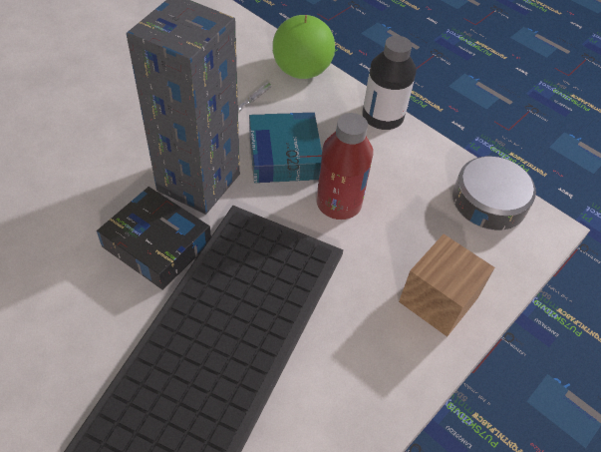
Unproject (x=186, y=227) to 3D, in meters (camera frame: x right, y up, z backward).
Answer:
(-0.115, -0.002, -0.639)

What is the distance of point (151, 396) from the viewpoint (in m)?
0.55

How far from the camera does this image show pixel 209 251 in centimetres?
63.9

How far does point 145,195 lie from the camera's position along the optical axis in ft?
2.17

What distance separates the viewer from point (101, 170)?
28.27 inches

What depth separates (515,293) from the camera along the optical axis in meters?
0.65

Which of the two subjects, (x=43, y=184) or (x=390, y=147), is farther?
(x=390, y=147)

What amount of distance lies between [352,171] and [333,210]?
0.07 m

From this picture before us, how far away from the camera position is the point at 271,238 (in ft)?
2.14

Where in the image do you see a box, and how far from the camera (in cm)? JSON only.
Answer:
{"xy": [154, 236], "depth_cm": 63.0}

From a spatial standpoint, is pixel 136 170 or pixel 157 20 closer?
pixel 157 20

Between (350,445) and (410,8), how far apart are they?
2029 mm

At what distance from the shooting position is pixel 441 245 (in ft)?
2.00

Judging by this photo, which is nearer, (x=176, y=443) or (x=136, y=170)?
(x=176, y=443)

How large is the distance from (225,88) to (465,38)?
1805 millimetres

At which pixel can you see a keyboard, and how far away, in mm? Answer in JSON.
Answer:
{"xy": [210, 351], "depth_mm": 577}

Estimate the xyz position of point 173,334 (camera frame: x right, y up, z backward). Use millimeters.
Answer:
(-118, -101, -585)

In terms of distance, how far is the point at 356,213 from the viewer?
0.70m

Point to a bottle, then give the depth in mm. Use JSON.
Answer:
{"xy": [345, 168], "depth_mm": 628}

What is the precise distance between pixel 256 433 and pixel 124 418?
11.4cm
